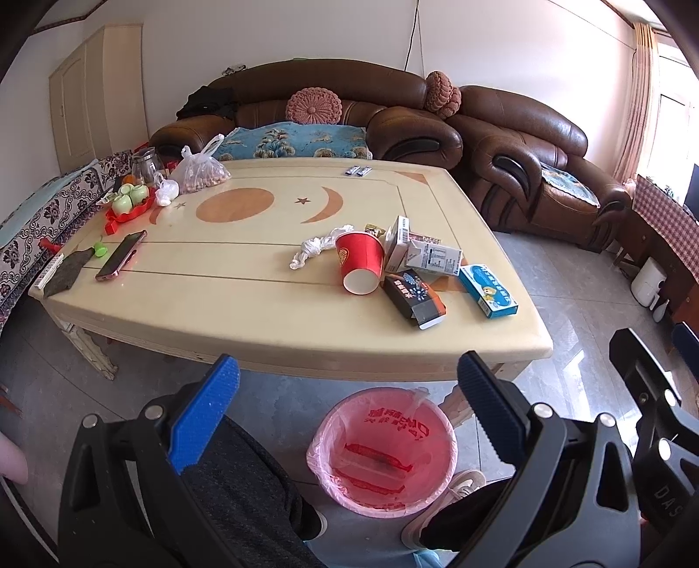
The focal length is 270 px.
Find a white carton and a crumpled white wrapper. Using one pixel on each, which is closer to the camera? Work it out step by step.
White carton: at (433, 258), depth ≈ 38.9 cm
Crumpled white wrapper: at (317, 249), depth ≈ 44.9 cm
Compare the depths: 38.9 < 44.9
Closer: white carton
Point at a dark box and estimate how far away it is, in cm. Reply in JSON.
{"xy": [413, 297], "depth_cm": 36.5}
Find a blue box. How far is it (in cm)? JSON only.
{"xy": [487, 291], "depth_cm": 39.2}
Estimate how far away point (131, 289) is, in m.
0.382
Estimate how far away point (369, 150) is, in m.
1.256
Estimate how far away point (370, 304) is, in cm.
39.4
